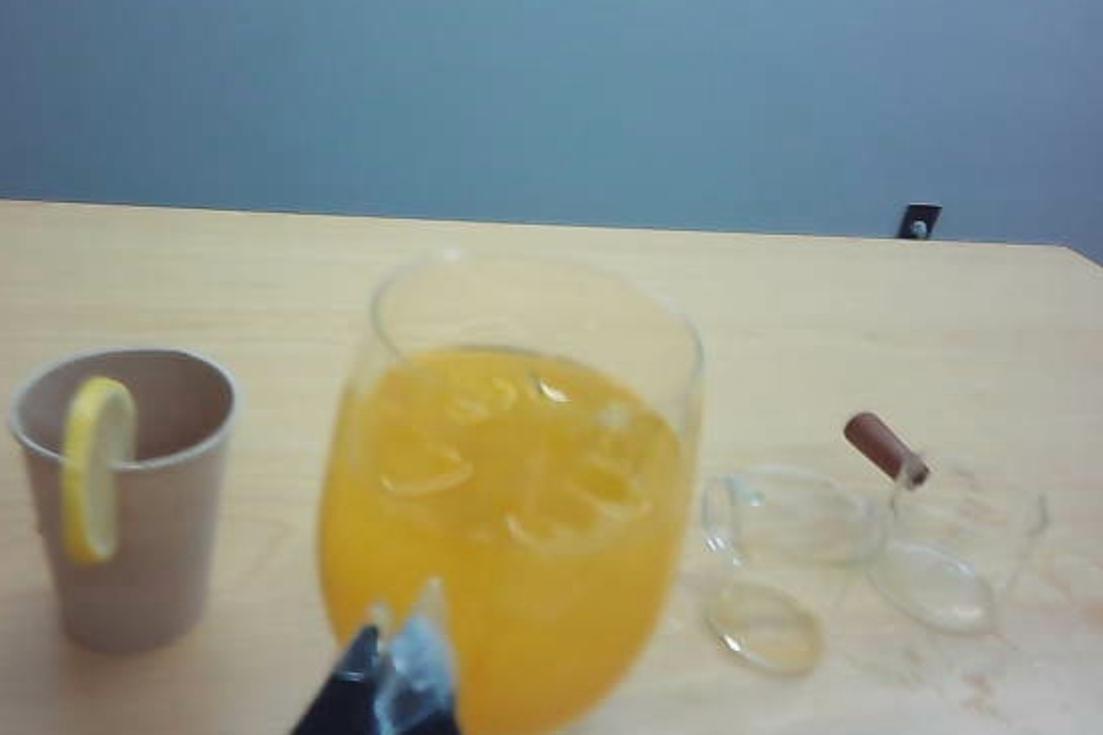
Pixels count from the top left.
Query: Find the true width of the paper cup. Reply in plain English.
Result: It's about 2.4 inches across.
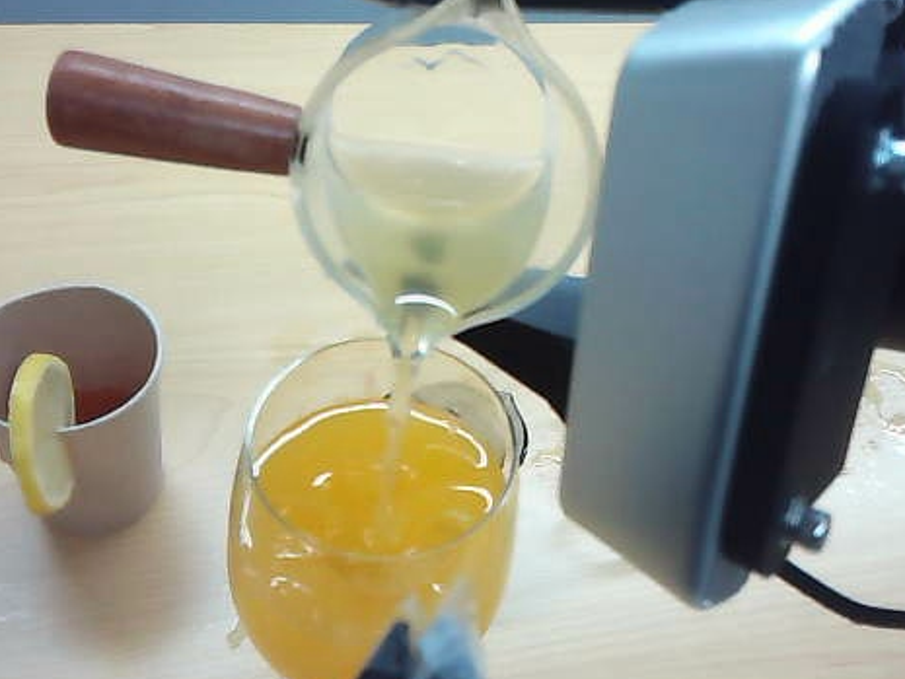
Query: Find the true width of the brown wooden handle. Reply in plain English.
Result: It's about 0.6 inches across.
